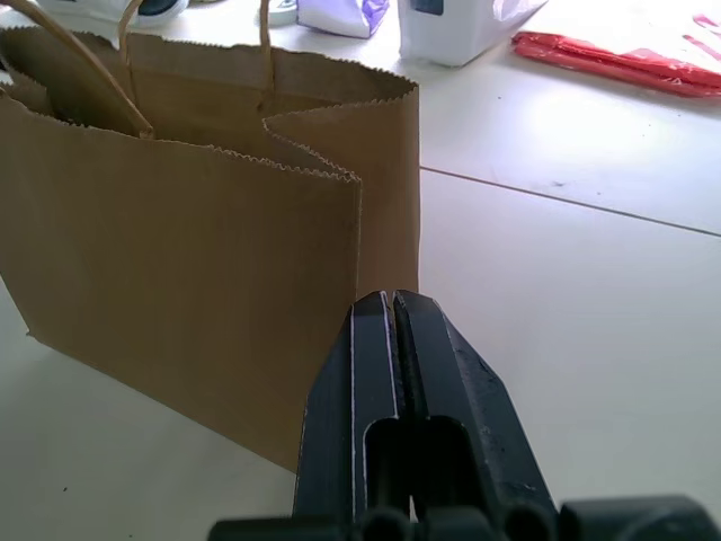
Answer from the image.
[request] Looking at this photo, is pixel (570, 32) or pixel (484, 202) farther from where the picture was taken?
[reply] Pixel (570, 32).
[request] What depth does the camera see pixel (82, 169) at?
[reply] ~5.1 inches.
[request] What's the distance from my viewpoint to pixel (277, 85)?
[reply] ~5.5 inches.
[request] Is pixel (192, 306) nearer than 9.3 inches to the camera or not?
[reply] Yes.
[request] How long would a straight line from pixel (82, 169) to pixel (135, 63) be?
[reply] ~2.1 inches.
